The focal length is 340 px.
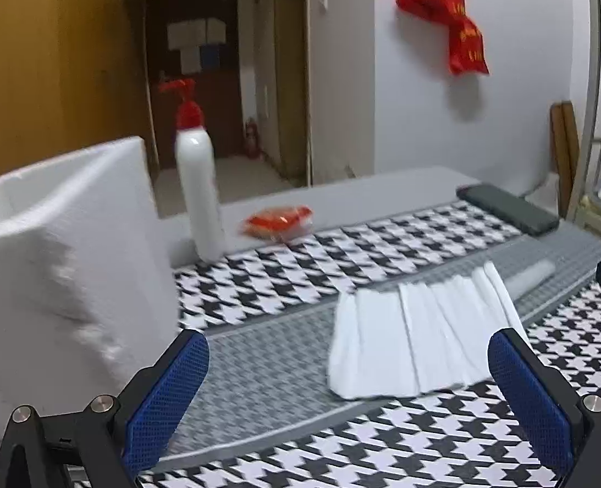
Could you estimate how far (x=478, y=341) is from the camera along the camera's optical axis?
0.764ft

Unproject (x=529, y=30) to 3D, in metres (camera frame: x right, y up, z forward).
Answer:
(1.257, 1.228, 1.310)

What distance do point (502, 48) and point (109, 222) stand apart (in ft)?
6.278

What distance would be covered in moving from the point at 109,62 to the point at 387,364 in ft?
7.463

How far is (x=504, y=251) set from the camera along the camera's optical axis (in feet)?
1.130

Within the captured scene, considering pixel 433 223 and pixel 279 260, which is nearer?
pixel 279 260

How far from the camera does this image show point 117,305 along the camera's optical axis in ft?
0.532

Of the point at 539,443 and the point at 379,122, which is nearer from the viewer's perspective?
the point at 539,443

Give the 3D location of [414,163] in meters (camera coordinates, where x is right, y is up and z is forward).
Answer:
(0.523, 0.374, 1.477)

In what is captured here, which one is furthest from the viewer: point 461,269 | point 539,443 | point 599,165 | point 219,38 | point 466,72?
point 219,38

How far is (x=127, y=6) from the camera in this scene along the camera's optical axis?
198.5 centimetres

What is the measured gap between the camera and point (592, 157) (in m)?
1.071

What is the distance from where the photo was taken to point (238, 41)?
3.222 m

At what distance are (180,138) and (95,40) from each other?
5.689 ft

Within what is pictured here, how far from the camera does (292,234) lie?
417 mm

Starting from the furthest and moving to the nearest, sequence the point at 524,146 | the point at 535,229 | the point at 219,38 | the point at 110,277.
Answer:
the point at 219,38
the point at 524,146
the point at 535,229
the point at 110,277

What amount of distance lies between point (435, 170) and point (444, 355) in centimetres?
47.8

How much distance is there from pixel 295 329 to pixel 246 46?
378.9 centimetres

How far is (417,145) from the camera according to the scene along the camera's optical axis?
1.440 m

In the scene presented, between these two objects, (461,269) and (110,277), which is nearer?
(110,277)

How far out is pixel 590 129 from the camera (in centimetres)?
89.8

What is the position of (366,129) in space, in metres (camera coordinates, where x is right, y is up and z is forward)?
(0.285, 0.507, 1.424)

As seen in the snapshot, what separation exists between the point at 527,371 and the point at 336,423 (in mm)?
149
